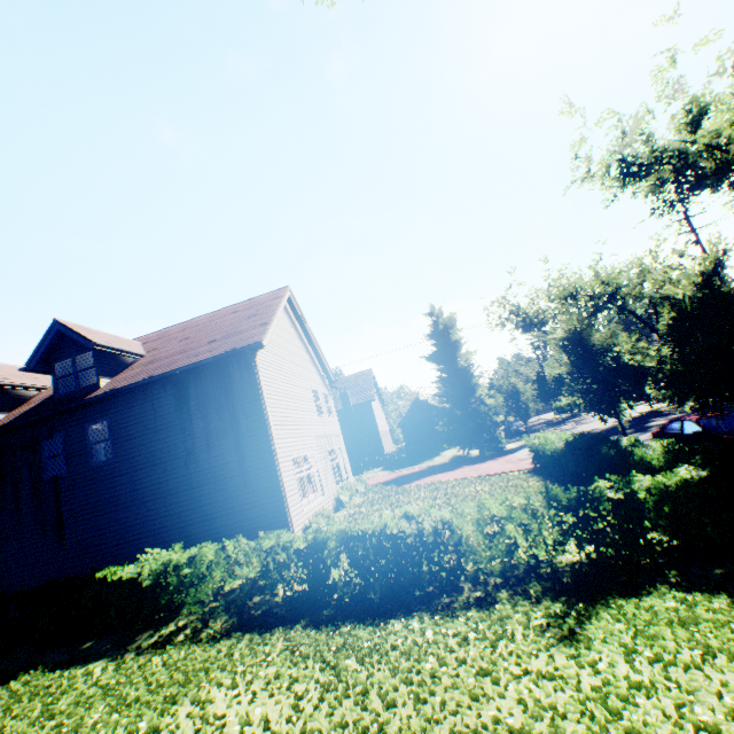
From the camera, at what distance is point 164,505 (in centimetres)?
1295

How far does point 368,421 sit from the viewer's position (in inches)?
1586

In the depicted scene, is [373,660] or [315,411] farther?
[315,411]

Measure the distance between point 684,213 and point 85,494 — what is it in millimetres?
34010

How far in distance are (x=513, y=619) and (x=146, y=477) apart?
41.5ft

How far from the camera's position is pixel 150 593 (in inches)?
332

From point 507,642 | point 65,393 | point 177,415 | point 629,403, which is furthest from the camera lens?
point 629,403

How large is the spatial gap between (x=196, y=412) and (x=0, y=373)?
1001 cm

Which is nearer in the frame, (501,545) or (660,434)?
(501,545)

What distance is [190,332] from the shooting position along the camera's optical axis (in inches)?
688

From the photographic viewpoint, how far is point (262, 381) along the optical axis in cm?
1316

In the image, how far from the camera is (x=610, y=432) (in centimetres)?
2625

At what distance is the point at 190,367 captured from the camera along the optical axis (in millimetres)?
13164

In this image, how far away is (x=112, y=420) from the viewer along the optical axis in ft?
45.3

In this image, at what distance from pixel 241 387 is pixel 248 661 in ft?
28.4

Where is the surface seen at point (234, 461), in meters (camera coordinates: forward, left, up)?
(12.79, 4.62, -3.30)

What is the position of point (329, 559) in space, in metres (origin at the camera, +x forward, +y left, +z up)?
(8.72, 0.89, -4.56)

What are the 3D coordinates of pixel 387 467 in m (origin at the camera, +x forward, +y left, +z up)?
(36.66, -2.00, -10.02)

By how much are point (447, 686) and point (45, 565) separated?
15720mm

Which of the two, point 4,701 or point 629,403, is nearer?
point 4,701

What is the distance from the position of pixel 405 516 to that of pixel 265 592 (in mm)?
3687

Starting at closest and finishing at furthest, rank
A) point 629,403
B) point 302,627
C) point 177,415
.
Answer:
point 302,627, point 177,415, point 629,403

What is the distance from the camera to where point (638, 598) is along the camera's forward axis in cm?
591
